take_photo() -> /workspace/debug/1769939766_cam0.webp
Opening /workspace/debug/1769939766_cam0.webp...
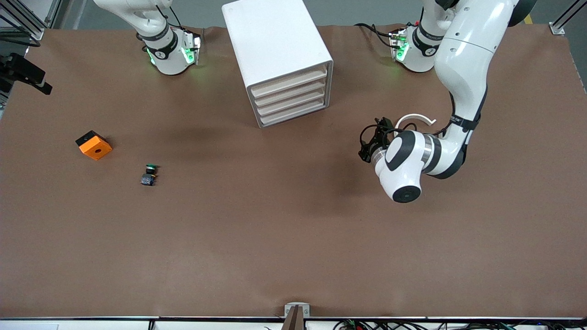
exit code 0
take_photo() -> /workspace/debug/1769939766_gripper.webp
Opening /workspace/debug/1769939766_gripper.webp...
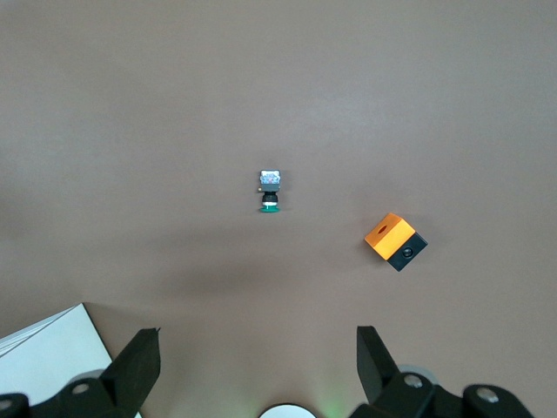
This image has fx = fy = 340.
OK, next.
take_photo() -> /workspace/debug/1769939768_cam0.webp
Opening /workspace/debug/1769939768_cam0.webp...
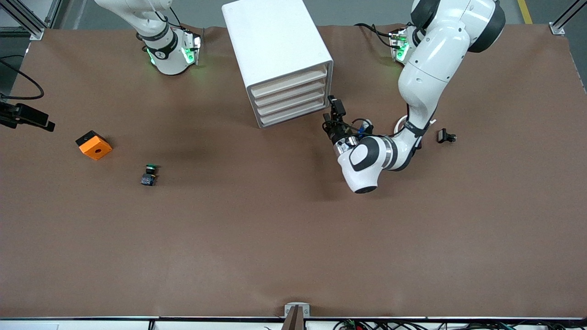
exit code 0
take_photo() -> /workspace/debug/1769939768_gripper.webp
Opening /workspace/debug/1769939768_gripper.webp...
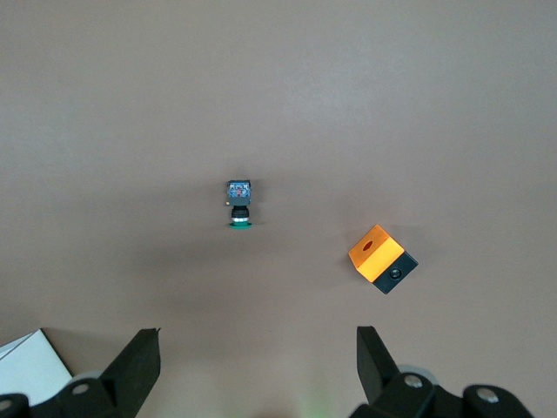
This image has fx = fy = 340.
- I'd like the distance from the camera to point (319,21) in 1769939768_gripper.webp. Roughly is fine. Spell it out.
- fifty centimetres
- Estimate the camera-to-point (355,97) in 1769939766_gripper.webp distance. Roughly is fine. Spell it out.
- sixty-two centimetres
